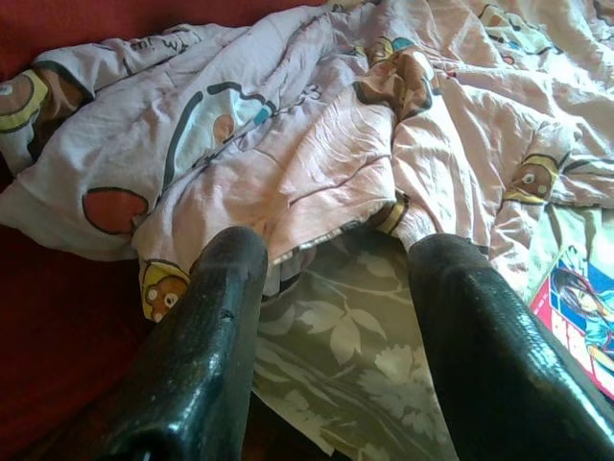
Query: which is nearer, the point at [276, 69] or the point at [101, 48]
A: the point at [276, 69]
B: the point at [101, 48]
Result: B
Query: Find the distance between the point at [271, 88] and the point at [523, 146].
A: 32.0 cm
B: 17.9 cm
Result: A
Query: Say how far the point at [107, 160] is from the point at [176, 313].
A: 72.1 cm
B: 34.9 cm
Result: B
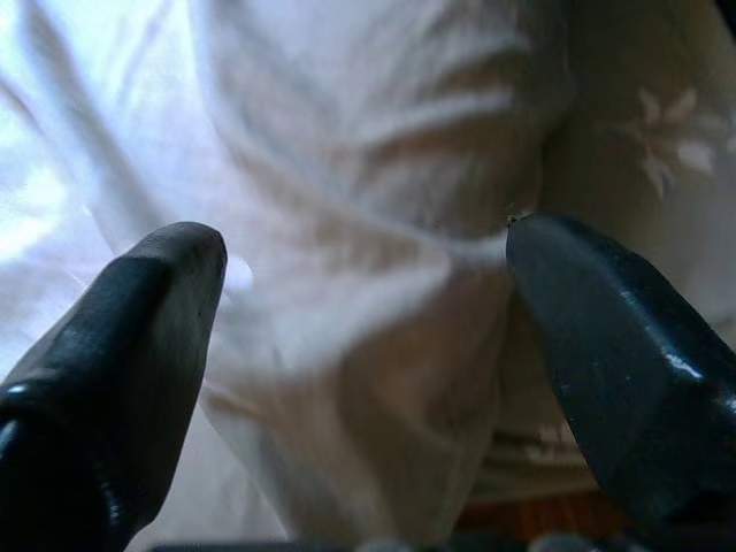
Query: which is nearer, the point at [539, 282] or the point at [413, 35]
A: the point at [539, 282]
B: the point at [413, 35]
Result: A
Query: Find the distance between the point at [539, 282] and the point at [265, 27].
A: 23.9 cm
B: 16.8 cm
Result: B
Query: Say how far the point at [151, 309] is from the point at [361, 97].
A: 13.7 cm
B: 45.1 cm
C: 20.4 cm
D: 30.3 cm
Result: A
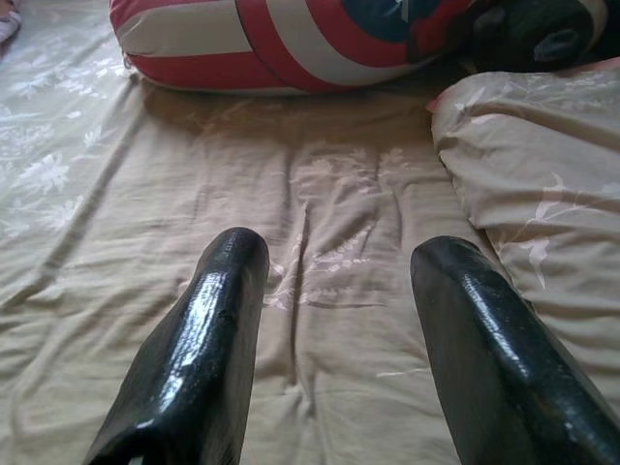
Query: which is nearer, the point at [235, 225] or the point at [600, 261]
A: the point at [235, 225]
B: the point at [600, 261]
Result: B
Query: Find the distance between the point at [235, 225] and the point at [250, 367].
A: 29.5 cm
B: 45.1 cm
C: 19.4 cm
D: 12.7 cm
Result: B
Query: Say how far the point at [9, 296] is from the point at [600, 261].
A: 105.2 cm
B: 61.3 cm
Result: B
